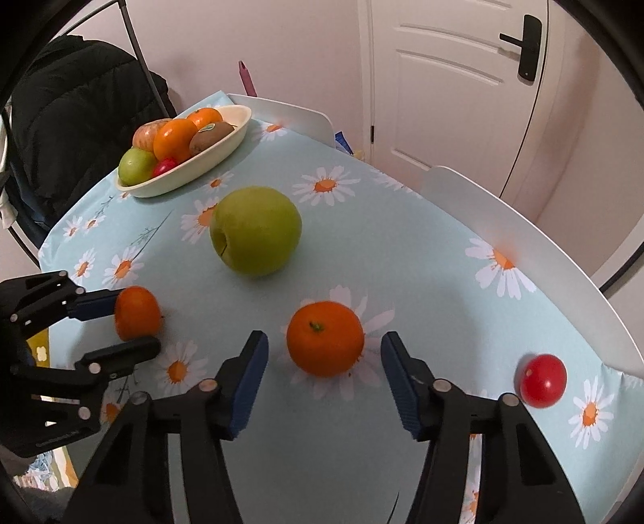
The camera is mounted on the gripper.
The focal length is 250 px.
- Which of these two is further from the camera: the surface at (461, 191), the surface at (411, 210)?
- the surface at (411, 210)
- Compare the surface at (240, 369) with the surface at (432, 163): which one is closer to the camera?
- the surface at (240, 369)
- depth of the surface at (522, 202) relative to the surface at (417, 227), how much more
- about 0.58 metres
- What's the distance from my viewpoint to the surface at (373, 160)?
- about 1.34 metres
